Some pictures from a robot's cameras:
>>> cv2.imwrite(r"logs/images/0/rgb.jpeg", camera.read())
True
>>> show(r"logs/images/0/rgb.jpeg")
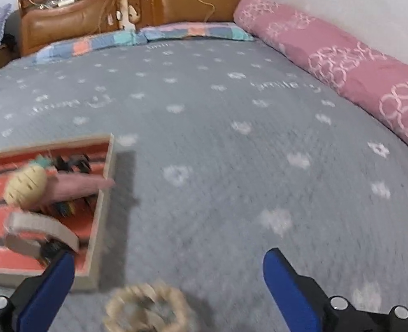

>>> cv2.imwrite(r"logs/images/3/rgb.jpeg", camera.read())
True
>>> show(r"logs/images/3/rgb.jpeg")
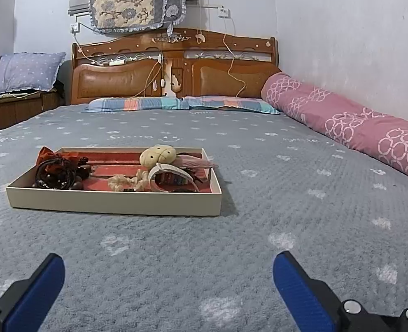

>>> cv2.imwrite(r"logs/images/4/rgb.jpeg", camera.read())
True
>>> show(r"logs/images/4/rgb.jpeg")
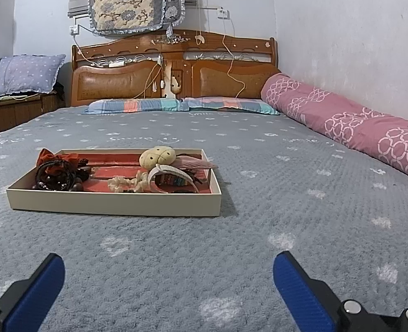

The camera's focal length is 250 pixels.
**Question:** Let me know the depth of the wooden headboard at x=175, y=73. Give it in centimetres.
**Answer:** 195.5 centimetres

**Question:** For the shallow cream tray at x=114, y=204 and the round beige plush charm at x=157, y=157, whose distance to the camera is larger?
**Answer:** the round beige plush charm

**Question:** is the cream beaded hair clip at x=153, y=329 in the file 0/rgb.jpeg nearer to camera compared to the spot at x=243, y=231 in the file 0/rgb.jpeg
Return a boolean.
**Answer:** true

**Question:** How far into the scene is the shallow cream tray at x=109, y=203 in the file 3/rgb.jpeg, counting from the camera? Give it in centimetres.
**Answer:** 32.5 centimetres

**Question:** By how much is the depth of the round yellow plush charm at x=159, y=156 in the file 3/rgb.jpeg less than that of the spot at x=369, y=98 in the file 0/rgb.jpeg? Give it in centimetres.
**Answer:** 13.0 centimetres

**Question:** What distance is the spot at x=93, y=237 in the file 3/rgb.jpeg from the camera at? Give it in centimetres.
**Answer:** 27.6 centimetres

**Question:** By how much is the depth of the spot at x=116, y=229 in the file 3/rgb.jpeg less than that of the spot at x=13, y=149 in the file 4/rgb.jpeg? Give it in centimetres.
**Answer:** 35.4 centimetres

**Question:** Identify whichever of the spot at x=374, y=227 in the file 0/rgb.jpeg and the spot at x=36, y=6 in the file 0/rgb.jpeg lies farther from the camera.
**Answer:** the spot at x=36, y=6 in the file 0/rgb.jpeg

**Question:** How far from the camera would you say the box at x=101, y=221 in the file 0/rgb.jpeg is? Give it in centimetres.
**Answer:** 24.5 centimetres

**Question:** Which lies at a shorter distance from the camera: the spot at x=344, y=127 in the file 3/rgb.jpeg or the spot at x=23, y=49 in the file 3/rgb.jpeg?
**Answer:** the spot at x=344, y=127 in the file 3/rgb.jpeg

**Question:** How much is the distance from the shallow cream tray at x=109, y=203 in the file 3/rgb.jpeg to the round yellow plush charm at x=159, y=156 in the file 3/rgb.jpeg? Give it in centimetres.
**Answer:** 11.3 centimetres

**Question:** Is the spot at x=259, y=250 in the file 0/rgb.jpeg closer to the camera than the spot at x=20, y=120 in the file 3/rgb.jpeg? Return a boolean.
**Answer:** true

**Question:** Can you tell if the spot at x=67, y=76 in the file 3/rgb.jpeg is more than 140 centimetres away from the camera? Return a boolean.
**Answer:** true

